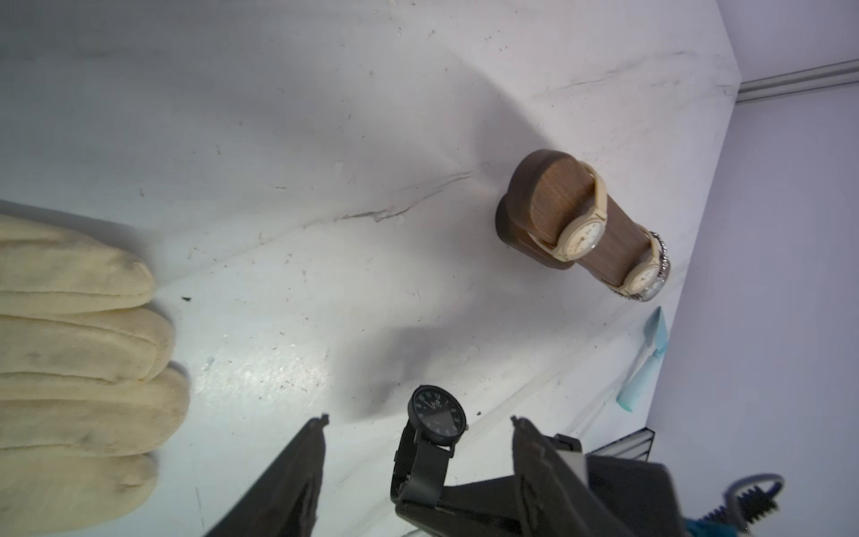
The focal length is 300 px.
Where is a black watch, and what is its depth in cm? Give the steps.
Location: (436, 426)
Opposite edges: (400, 440), (453, 453)
Size in the image = sqrt((453 - 400)^2 + (453 - 440)^2) = 55 px
Actual size: about 3.5 cm
Depth = focal length * actual size / size in the image = 300 * 3.5 / 55 = 19.1 cm
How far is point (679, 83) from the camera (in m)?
0.451
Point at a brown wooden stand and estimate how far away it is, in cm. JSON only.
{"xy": [550, 191], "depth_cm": 18.4}
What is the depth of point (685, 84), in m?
0.463
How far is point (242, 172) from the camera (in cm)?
16.5
